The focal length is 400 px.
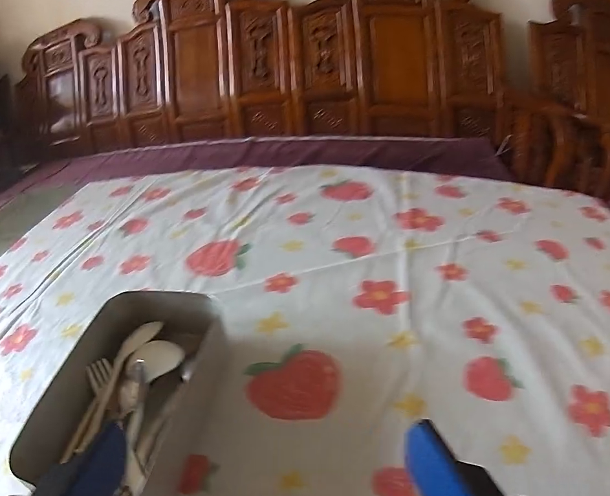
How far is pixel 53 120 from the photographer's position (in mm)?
1541

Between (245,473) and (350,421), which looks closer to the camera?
(245,473)

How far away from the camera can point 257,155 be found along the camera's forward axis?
1170 mm

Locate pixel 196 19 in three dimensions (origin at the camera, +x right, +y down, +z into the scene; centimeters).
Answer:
(-36.8, -86.8, 126.8)

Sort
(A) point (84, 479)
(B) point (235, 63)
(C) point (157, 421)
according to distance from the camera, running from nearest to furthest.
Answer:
(A) point (84, 479), (C) point (157, 421), (B) point (235, 63)

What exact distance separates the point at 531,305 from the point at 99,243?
603mm

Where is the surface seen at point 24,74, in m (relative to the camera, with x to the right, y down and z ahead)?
(-1.333, -0.947, 1.495)

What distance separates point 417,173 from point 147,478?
635 mm

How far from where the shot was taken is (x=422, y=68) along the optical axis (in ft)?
3.851

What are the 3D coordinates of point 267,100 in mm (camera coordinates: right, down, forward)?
(-119, -519, 1322)

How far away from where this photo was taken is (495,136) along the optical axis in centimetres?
116.3

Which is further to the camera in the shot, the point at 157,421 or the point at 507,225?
the point at 507,225

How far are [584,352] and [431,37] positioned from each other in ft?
3.734

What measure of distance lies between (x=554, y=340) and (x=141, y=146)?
5.044ft

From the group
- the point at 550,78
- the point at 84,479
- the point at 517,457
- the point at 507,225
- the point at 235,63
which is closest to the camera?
the point at 84,479

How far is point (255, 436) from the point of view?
277 mm

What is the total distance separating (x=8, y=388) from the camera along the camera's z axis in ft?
1.052

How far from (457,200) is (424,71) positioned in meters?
0.784

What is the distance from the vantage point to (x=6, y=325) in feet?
1.355

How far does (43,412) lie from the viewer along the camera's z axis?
0.805 ft

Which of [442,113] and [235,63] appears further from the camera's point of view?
[235,63]

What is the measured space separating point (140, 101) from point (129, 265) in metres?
1.185

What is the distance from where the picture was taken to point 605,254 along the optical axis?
1.523 ft
